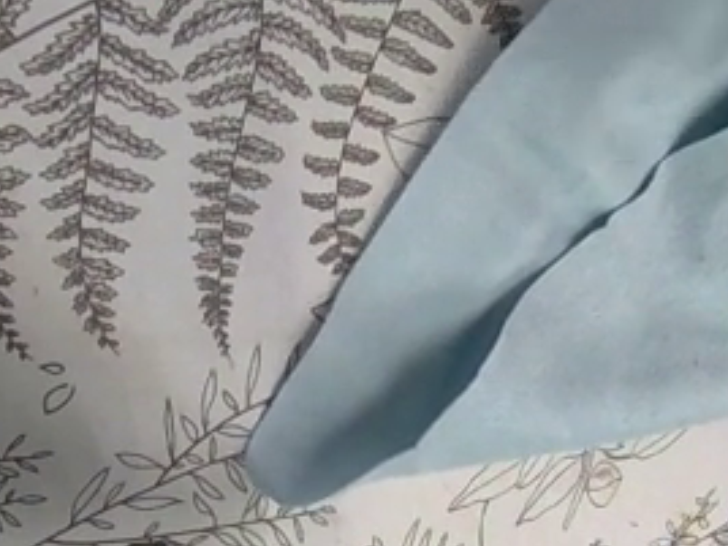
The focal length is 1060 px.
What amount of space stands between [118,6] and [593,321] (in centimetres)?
10.1

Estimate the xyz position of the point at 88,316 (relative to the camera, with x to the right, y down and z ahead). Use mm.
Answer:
(-38, 6, 144)

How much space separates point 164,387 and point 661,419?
0.104m

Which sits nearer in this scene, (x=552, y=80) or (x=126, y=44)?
(x=126, y=44)

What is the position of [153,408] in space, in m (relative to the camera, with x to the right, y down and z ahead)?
(-0.031, 0.020, 0.152)

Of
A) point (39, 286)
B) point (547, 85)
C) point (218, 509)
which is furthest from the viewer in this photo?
point (547, 85)

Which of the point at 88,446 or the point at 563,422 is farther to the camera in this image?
the point at 563,422

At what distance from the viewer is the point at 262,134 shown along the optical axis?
0.508 ft

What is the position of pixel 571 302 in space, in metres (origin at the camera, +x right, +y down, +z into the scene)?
(0.036, 0.006, 0.192)

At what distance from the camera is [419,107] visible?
169 millimetres

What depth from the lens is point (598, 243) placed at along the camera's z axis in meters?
0.195

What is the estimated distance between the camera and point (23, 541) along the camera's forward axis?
0.471 feet

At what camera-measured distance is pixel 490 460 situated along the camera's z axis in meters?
0.189

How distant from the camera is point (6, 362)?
13.9cm

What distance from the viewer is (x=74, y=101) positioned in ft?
0.456

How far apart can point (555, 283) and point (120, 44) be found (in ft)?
0.285

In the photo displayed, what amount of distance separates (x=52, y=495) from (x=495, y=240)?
0.274 ft

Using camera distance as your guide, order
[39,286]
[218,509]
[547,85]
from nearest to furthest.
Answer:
[39,286], [218,509], [547,85]

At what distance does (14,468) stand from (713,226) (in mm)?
136

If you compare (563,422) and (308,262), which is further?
(563,422)

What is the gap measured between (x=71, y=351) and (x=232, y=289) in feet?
0.084

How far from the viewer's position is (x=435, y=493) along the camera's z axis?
18.4 cm

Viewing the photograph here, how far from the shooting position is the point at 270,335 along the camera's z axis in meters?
0.161
